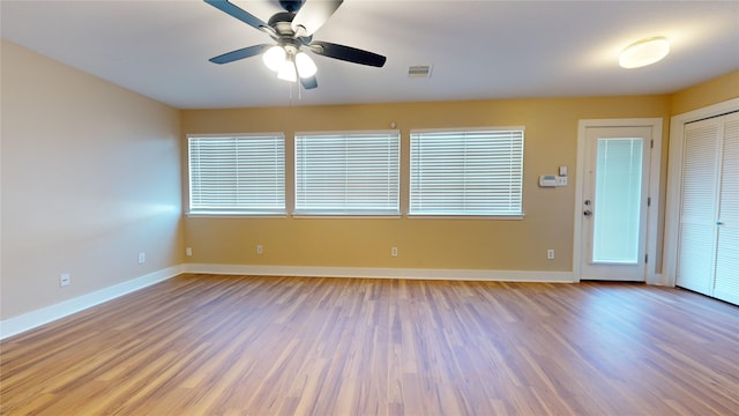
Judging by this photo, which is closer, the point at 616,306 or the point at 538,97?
the point at 616,306

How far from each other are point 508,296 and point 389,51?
2.94m

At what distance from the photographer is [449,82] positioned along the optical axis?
329cm

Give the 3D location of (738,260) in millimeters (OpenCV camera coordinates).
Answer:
(3868, 551, 3008)

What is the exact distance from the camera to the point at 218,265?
437 cm

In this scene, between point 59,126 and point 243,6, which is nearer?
point 243,6

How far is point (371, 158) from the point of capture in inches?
163

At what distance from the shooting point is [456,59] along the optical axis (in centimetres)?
273

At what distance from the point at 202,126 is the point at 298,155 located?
1542mm

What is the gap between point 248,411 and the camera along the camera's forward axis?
1.57 m

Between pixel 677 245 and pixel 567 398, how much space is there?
3.46 m

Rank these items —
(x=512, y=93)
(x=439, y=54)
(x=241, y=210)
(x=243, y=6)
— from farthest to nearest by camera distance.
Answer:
(x=241, y=210) > (x=512, y=93) > (x=439, y=54) > (x=243, y=6)

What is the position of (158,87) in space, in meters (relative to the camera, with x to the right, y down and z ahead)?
(-2.52, -1.44, 3.43)

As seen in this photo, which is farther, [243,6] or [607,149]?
[607,149]

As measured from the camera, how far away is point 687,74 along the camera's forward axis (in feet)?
10.0

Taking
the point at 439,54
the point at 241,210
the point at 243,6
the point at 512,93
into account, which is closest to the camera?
the point at 243,6

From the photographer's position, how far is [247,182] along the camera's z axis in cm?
431

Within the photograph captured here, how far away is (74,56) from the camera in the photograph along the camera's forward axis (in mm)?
2666

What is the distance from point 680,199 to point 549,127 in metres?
1.80

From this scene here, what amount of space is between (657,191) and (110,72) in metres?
6.63

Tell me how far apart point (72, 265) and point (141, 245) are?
2.69 feet

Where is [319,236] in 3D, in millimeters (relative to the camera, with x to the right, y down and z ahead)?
(-741, 418, 4234)

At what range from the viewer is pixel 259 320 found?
271 cm
